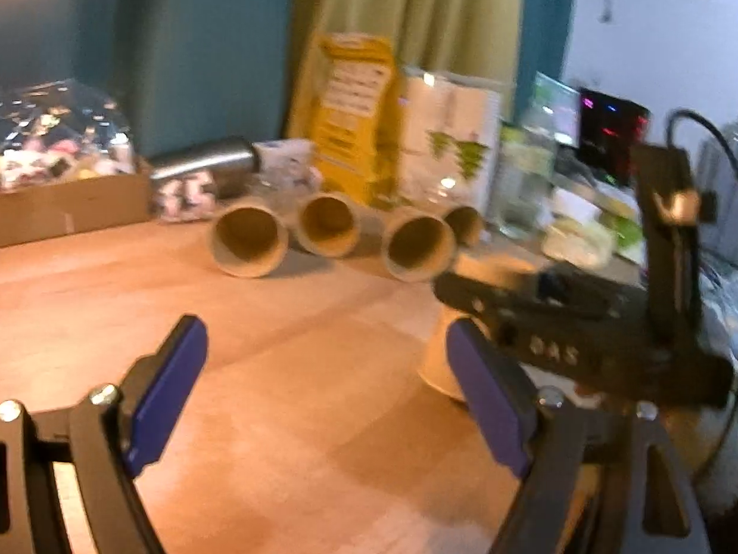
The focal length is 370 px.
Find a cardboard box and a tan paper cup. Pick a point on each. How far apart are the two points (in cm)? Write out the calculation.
Cardboard box: at (63, 214), depth ~ 33.8 cm
Tan paper cup: at (248, 238), depth ~ 36.4 cm
Gap across the image ~ 22.1 cm
Depth gap = 36.4 - 33.8 = 2.6 cm
Distance = sqrt(gap across the image**2 + depth gap**2) = sqrt(22.1**2 + 2.6**2) = 22.3 cm
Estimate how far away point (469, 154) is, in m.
0.47
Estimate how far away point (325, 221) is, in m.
0.42
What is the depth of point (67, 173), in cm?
33.6
